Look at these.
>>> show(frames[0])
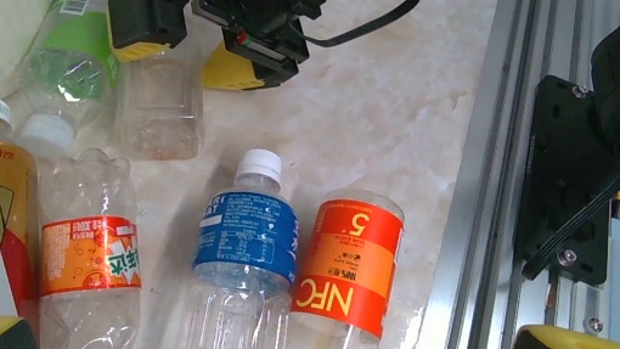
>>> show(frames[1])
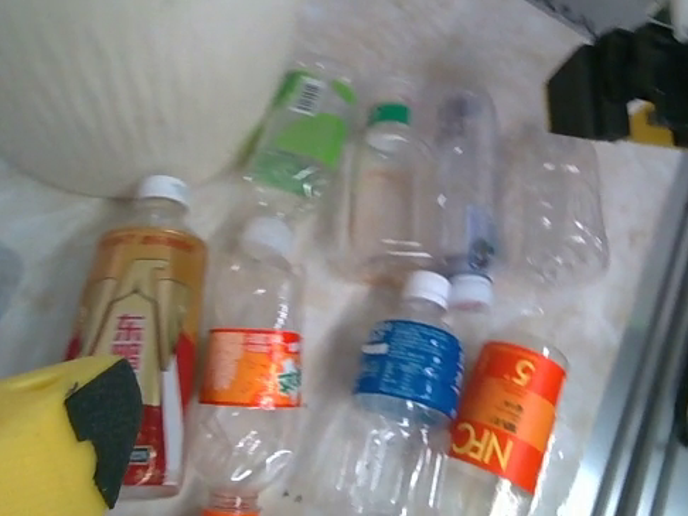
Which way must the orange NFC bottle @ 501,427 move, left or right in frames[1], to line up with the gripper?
left
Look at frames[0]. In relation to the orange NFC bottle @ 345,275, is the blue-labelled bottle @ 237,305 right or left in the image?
left
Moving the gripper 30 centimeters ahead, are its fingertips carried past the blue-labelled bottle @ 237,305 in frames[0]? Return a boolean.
True
